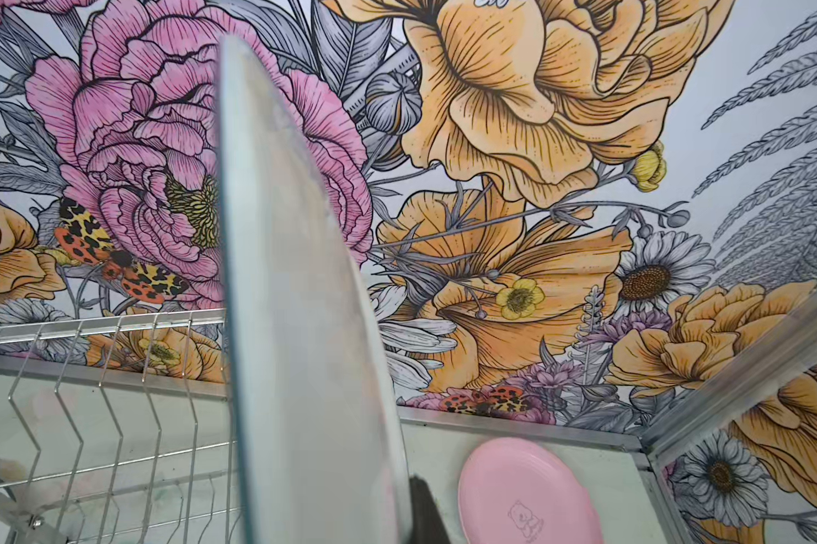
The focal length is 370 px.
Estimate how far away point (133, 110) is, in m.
0.347
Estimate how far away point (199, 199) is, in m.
0.402
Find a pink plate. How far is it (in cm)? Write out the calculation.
Location: (526, 511)
Opposite edges: (460, 518), (598, 518)
Apparent size = 598 - 460 = 138 px
True size ≈ 19.2 cm
Depth = focal length · true size / apparent size = 370 · 19.2 / 138 = 51.5 cm
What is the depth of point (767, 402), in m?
0.497
